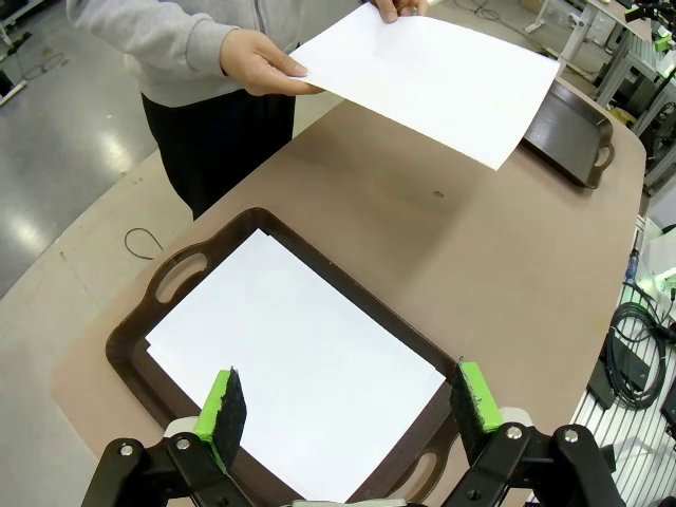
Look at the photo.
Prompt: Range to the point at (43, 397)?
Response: 1.132 metres

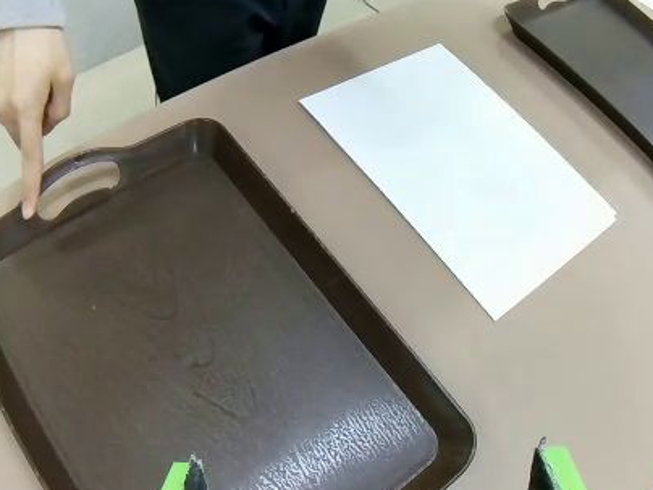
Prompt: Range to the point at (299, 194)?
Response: 0.539 metres

